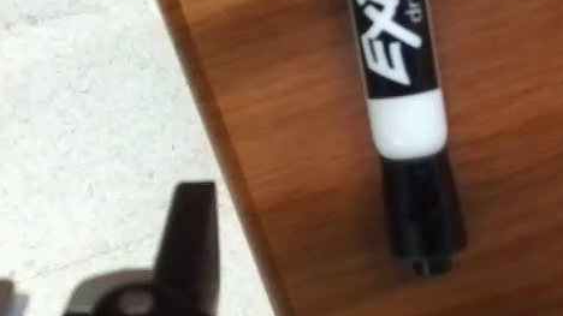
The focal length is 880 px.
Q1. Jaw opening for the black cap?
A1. 16mm or so.

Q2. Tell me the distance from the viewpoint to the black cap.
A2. It's 192mm away.

